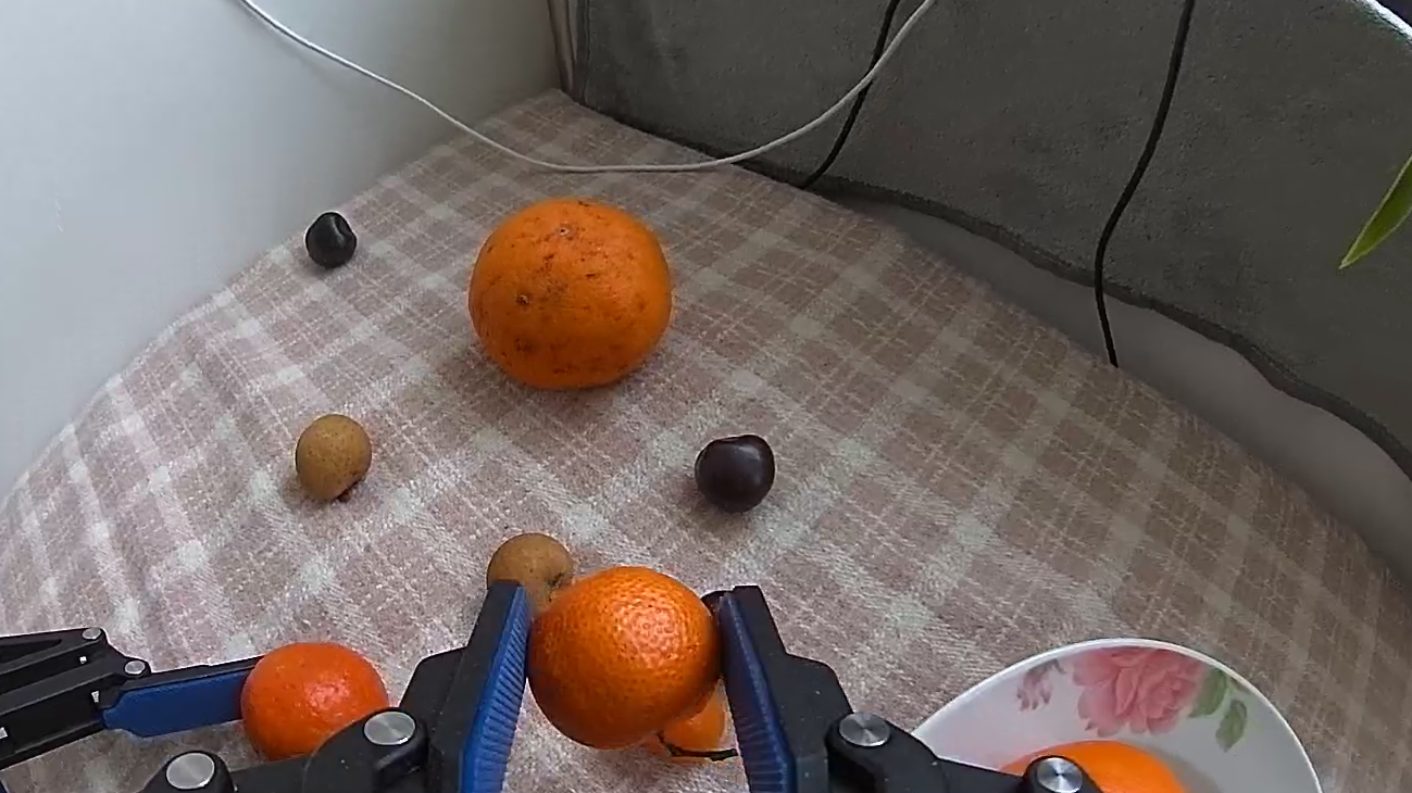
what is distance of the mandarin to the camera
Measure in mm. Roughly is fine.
109
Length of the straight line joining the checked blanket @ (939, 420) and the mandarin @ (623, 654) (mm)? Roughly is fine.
166
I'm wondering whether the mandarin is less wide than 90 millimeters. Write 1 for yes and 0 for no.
1
